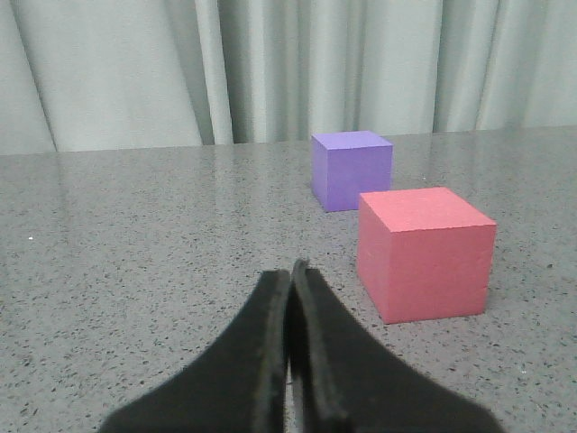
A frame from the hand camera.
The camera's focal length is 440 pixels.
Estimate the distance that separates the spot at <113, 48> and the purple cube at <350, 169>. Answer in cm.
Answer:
37.0
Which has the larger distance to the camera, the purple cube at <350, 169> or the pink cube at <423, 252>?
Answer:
purple cube
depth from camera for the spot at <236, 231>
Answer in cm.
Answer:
36.9
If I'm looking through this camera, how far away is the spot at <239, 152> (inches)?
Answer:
23.5
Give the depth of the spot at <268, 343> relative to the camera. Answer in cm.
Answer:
7.8
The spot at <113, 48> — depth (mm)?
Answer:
569
